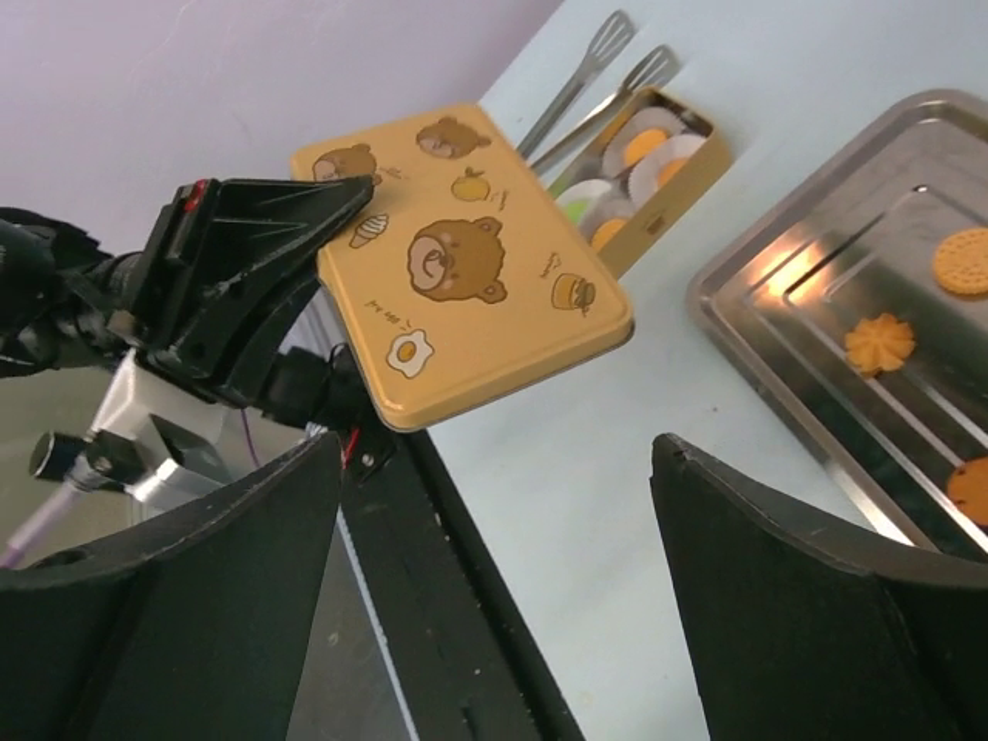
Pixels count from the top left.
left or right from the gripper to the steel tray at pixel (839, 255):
Right
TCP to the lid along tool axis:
0.11 meters
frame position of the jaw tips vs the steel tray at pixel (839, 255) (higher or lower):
Lower
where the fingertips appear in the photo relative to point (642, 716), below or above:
Above
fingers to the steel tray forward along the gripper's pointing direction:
0.29 meters
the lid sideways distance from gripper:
0.01 meters left
